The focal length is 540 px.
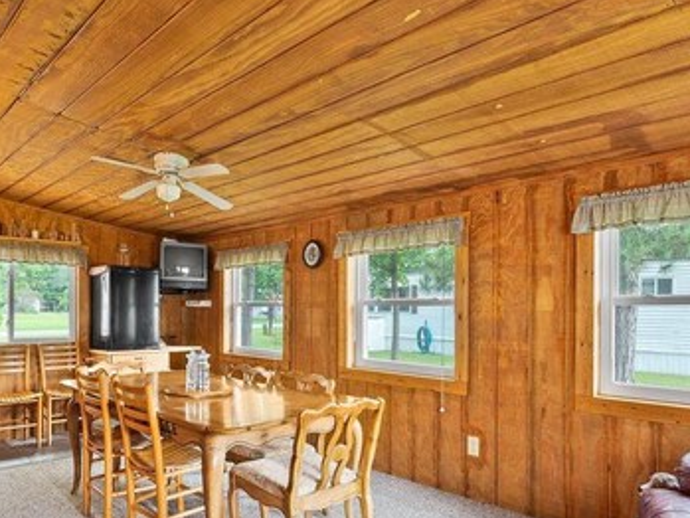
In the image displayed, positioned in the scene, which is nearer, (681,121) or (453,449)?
(681,121)

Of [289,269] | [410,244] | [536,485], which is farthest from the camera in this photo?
[289,269]

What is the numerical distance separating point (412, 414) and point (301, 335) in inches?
51.2

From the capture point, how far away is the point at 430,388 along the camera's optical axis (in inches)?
152

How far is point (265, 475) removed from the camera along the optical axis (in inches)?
96.9

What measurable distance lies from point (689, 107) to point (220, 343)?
446cm

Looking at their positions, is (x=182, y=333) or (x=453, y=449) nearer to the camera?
(x=453, y=449)

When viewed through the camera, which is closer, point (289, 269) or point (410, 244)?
point (410, 244)

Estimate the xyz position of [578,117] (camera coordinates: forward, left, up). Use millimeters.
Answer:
(2620, -1000, 600)

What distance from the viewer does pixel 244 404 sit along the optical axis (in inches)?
112

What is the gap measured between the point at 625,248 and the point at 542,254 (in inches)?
16.4

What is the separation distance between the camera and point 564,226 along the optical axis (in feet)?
10.9

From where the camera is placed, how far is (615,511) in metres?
2.98

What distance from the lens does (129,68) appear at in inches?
87.0

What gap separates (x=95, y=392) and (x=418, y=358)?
2287 mm

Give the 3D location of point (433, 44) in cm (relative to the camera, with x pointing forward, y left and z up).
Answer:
(203, -29, 73)

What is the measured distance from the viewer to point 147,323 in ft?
17.2

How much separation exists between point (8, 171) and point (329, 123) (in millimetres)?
2649

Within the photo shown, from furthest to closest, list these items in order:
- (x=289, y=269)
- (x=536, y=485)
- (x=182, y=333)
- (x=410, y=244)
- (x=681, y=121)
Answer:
1. (x=182, y=333)
2. (x=289, y=269)
3. (x=410, y=244)
4. (x=536, y=485)
5. (x=681, y=121)

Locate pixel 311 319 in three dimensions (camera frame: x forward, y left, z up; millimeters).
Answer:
(4732, 316, -543)

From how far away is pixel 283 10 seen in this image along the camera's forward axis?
1830 mm

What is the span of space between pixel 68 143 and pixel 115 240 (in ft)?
8.47

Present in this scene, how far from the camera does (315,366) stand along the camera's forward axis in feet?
15.2
